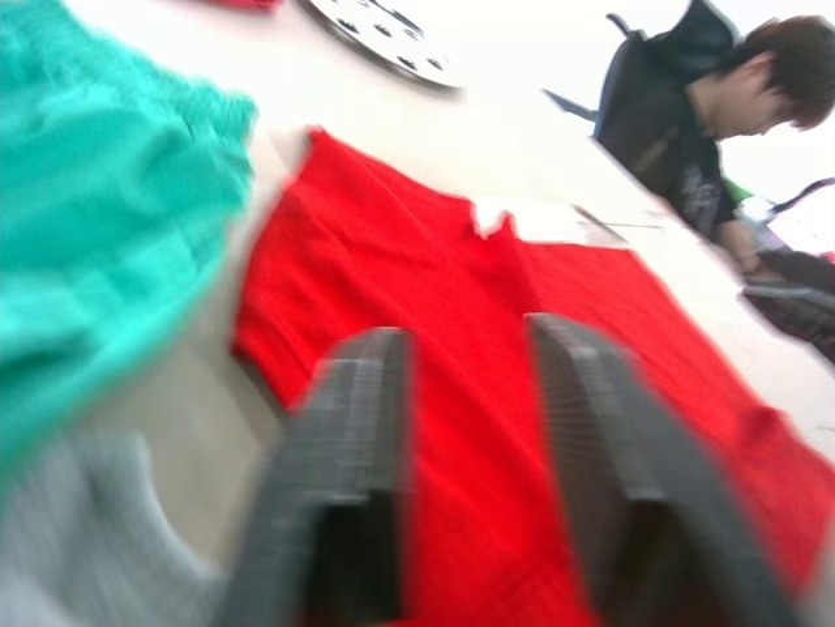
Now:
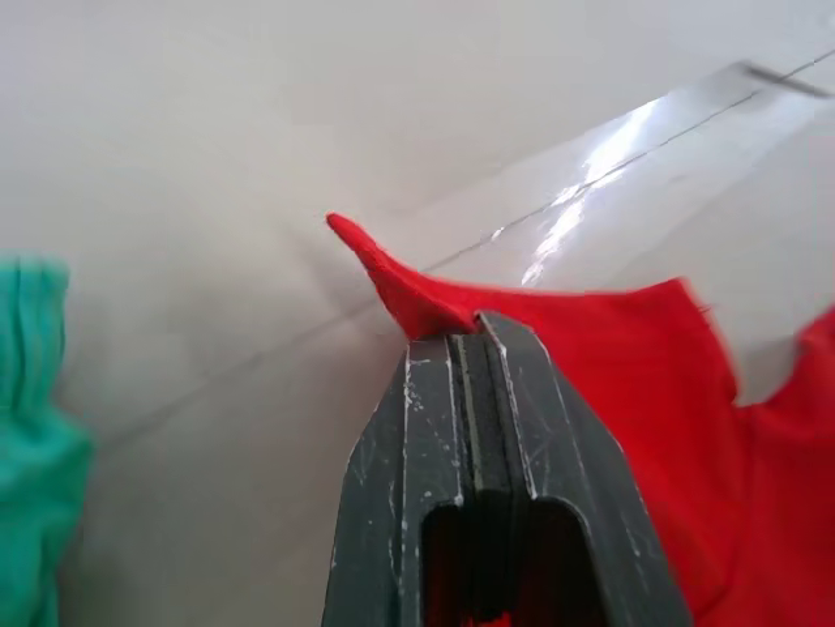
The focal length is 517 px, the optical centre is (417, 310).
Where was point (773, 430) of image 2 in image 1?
[514, 303]
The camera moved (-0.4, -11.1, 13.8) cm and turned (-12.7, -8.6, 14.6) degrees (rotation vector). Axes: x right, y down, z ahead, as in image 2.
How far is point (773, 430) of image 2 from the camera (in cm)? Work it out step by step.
In image 1: (514, 303)
Lens distortion: small
With the camera's turn undone = (514, 303) rotated by (12.7, 8.6, -14.6) degrees = (581, 148)
Disparity in y = 148 − 430 = -282 px
Pixels from centre = 148 − 310 = -162 px
Depth = (focal length × move down − pixels from centre × move ahead) ÷ disparity = (517 × (-11.1) − (-162) × 13.8) ÷ (-282) = (-5738.7 − (-2235.6)) ÷ (-282) = -3503.1 ÷ (-282) = 12.4 cm
